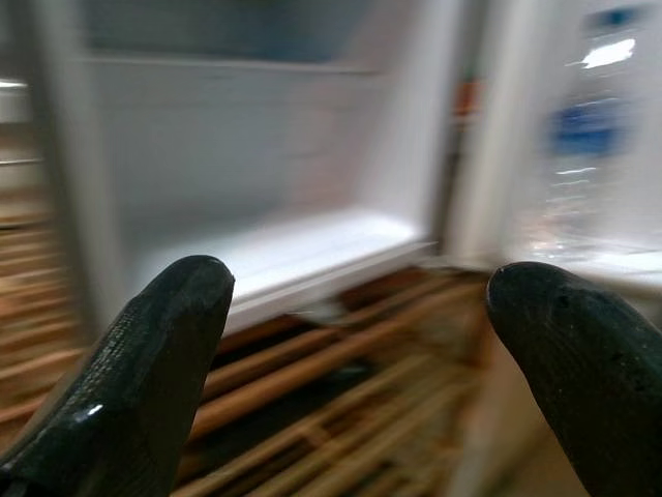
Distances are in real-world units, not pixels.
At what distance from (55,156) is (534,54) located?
1.331 feet

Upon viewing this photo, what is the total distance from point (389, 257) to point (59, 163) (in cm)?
34.5

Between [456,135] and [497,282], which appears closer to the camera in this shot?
[497,282]

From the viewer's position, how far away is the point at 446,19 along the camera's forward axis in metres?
0.45

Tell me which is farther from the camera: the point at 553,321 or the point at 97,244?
the point at 97,244

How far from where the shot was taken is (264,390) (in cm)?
33.8

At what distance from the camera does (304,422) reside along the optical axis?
0.51m

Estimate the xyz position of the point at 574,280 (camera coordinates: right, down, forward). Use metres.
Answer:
(0.045, 0.007, 0.078)

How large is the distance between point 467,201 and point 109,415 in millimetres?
466

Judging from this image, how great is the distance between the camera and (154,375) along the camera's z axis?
6.3cm

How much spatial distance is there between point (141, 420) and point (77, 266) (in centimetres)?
24.7

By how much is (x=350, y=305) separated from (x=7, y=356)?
0.31 meters

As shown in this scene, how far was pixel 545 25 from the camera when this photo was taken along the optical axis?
385 mm

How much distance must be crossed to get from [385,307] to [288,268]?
0.12 meters

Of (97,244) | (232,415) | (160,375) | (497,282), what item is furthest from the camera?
(232,415)

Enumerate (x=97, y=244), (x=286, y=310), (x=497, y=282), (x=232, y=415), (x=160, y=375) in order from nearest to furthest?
(x=160, y=375) → (x=497, y=282) → (x=97, y=244) → (x=232, y=415) → (x=286, y=310)

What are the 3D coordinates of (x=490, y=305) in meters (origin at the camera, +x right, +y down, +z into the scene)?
(0.038, 0.015, 0.098)

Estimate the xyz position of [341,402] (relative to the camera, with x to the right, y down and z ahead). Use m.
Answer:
(0.013, 0.208, 0.550)

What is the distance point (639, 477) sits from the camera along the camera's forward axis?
0.06m

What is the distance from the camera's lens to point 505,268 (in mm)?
93

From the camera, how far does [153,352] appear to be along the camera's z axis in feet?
0.21

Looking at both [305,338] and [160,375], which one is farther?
[305,338]

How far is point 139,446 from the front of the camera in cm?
6.1
